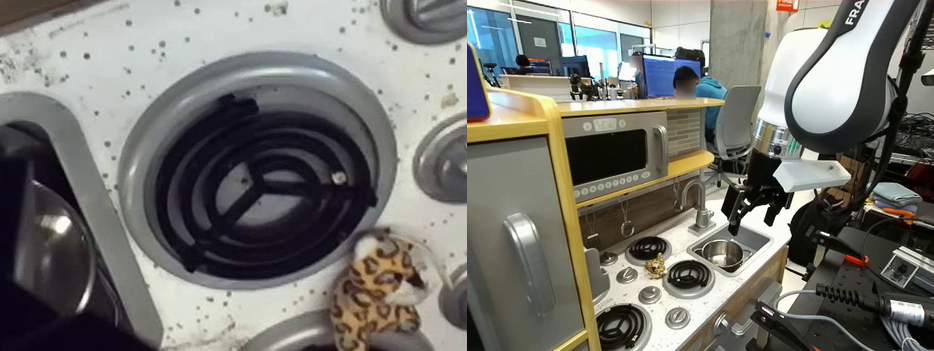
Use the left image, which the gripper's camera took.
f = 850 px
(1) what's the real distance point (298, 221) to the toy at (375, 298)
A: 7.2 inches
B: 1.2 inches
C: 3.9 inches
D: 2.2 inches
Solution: D
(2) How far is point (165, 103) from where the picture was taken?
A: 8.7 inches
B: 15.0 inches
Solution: B
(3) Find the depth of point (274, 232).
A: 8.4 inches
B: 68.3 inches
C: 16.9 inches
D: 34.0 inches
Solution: C
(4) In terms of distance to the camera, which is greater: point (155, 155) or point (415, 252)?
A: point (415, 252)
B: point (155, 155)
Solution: A
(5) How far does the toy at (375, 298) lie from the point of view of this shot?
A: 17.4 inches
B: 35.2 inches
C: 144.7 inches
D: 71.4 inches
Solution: A
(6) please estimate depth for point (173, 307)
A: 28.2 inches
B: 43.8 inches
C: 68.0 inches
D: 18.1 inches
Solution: D
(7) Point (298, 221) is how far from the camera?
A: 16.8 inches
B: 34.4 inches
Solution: A
